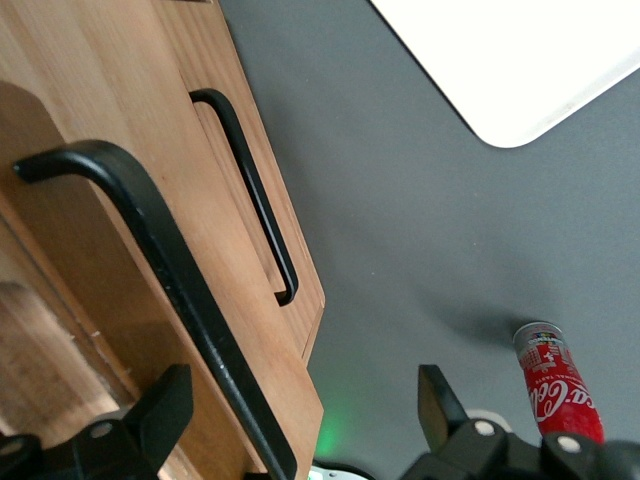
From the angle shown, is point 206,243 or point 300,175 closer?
point 206,243

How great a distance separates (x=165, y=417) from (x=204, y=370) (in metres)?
0.039

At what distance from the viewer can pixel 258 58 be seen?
1.163 ft

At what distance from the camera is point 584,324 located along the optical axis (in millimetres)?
420

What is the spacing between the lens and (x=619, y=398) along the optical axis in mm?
459

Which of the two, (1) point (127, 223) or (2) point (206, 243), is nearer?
(1) point (127, 223)

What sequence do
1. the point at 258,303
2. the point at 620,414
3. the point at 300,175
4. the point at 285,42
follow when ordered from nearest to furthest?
the point at 258,303 < the point at 285,42 < the point at 300,175 < the point at 620,414

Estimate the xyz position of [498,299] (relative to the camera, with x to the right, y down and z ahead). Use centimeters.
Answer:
(19.3, 6.6, 42.7)

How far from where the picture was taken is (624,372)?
44.0 centimetres

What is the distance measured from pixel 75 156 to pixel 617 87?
0.380 meters

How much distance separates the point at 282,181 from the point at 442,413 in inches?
13.04

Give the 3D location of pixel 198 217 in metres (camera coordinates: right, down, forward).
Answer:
(-0.064, -0.012, 0.197)

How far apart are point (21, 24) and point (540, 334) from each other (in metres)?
0.477

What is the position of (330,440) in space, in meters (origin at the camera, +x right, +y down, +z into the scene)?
(0.010, 0.324, 0.619)

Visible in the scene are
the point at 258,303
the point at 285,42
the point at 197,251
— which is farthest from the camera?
the point at 285,42

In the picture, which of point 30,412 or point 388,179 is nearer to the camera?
point 30,412

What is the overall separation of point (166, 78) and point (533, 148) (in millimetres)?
306

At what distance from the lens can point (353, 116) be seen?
362mm

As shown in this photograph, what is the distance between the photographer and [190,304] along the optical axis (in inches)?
4.97

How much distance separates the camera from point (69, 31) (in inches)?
5.68

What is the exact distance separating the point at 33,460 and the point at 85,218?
0.072 metres

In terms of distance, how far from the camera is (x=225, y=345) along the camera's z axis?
14.0 cm

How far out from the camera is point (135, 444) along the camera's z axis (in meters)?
0.094
